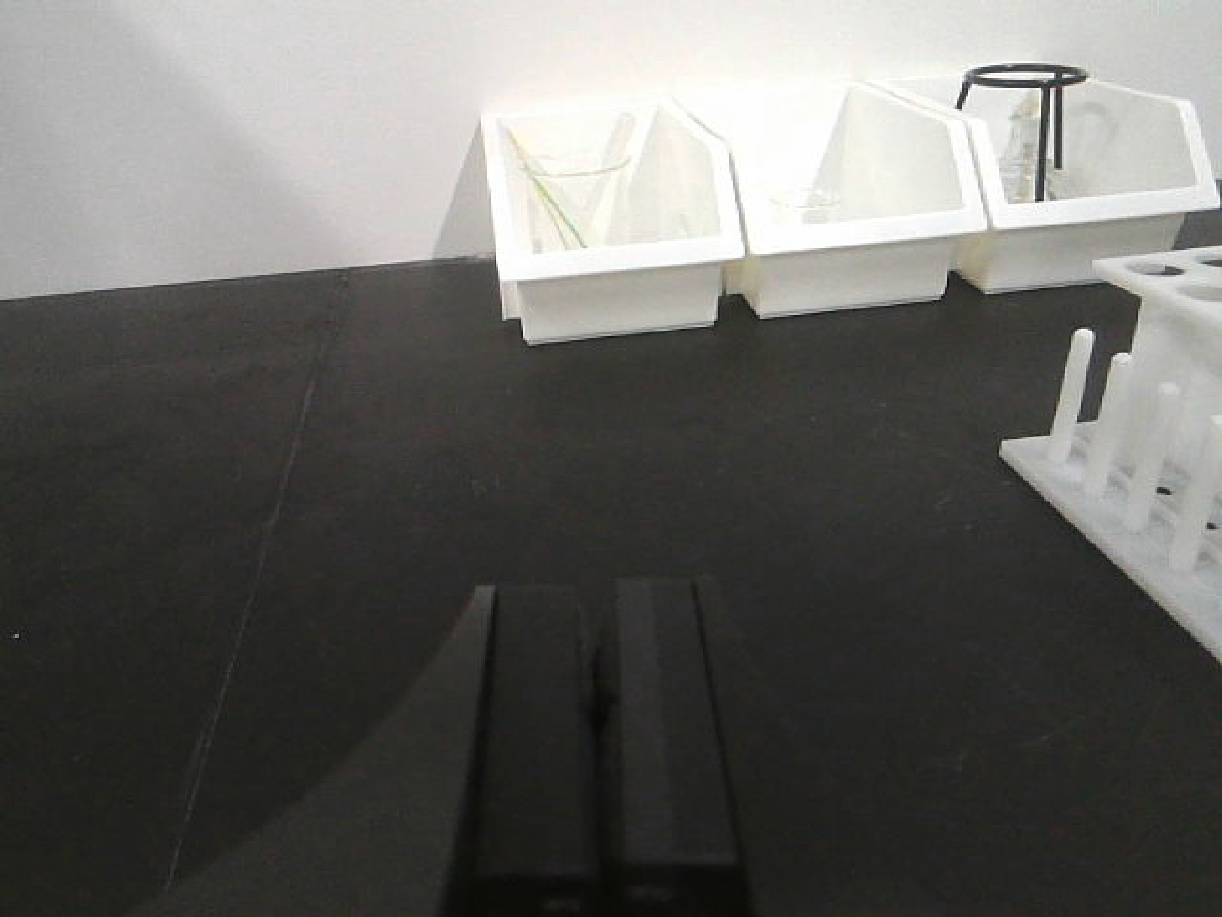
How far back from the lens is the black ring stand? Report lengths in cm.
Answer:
~63 cm
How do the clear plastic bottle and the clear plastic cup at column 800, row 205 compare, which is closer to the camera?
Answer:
the clear plastic bottle
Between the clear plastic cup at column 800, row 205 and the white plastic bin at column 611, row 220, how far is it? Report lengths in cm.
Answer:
~17 cm
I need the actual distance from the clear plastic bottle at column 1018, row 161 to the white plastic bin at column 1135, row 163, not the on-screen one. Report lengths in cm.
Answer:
~8 cm
